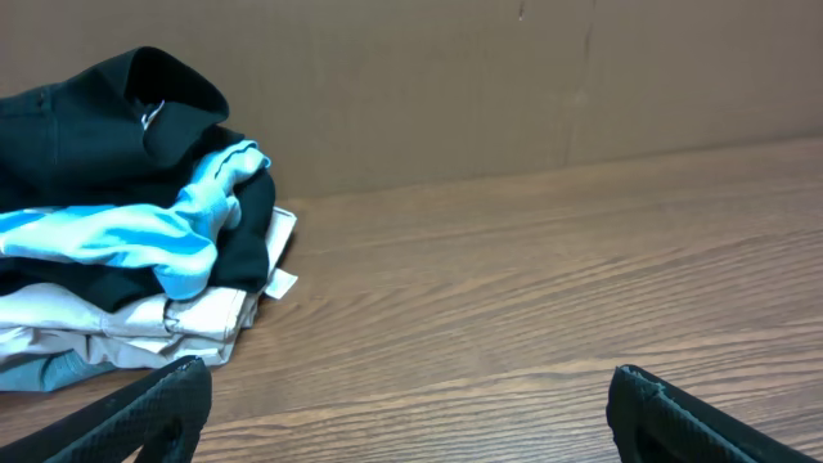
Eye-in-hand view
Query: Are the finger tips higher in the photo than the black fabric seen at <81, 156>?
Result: no
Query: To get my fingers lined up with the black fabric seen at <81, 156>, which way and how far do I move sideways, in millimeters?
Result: left: 244 millimetres
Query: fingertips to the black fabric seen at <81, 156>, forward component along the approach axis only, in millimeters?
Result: around 227 millimetres
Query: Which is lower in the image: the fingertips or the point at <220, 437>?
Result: the point at <220, 437>
